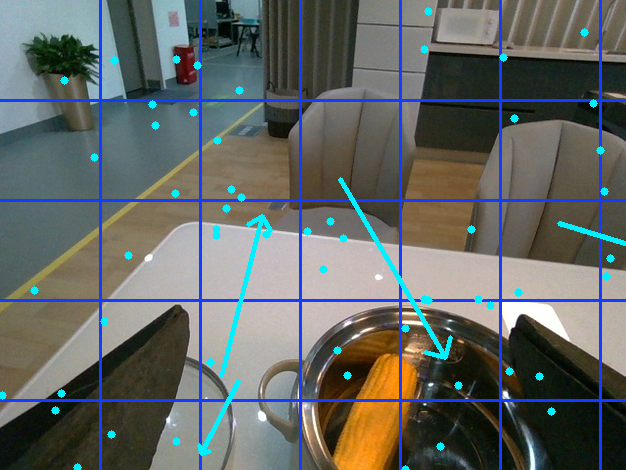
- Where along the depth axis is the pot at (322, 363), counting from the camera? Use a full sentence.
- The range from the camera to the pot at (322, 363) is 36.7 centimeters.
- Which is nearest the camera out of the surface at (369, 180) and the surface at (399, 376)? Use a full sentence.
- Out of the surface at (369, 180) and the surface at (399, 376), closest to the camera is the surface at (399, 376).
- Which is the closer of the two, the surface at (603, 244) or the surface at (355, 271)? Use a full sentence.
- Comparing how far the surface at (603, 244) and the surface at (355, 271) are from the camera, the nearer is the surface at (355, 271).
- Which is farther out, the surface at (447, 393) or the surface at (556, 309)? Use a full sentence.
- Between the surface at (447, 393) and the surface at (556, 309), the more distant from the lens is the surface at (556, 309).
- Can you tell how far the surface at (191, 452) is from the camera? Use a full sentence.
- From the viewpoint of this photo, the surface at (191, 452) is 42.3 centimeters away.
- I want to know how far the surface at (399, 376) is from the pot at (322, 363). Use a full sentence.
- The distance separating the surface at (399, 376) and the pot at (322, 363) is roughly 8.9 centimeters.
